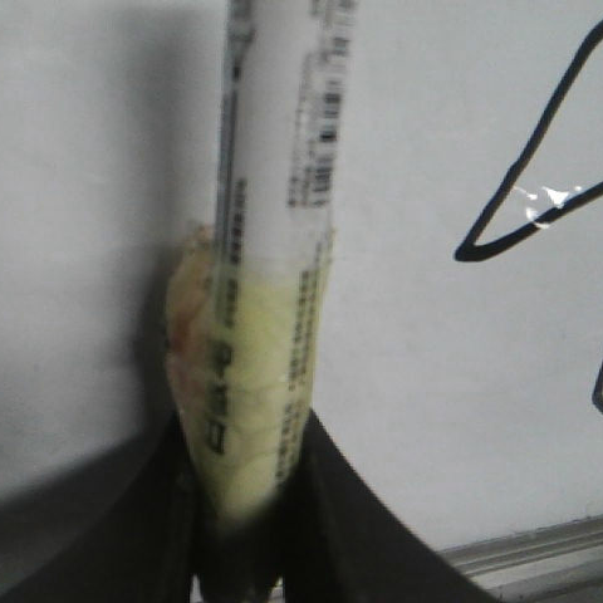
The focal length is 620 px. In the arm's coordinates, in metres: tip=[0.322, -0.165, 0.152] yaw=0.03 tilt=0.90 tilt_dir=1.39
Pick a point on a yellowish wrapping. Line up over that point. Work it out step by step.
Yellowish wrapping: at (245, 377)
Going straight down, the gripper lands at: (243, 452)
Error right in the picture ≈ -0.010 m
Error up in the picture ≈ 0.002 m
Picture right, in the arm's axes = (cos(yaw), sin(yaw)) = (cos(0.03), sin(0.03)) = (1.000, 0.030)
Picture up, in the arm's axes = (-sin(yaw), cos(yaw)) = (-0.030, 1.000)
Move = error right × picture right + error up × picture up = -0.010 × (1.000, 0.030) + 0.002 × (-0.030, 1.000) = (-0.010, 0.002) m
Target = tip + move = (0.322, -0.165) + (-0.010, 0.002) = (0.312, -0.163) m
Distance to move = √((-0.010)² + 0.002²) = 0.010 m
Lined up to begin with (within 0.02 m)? 0.010 < 0.02, so yes
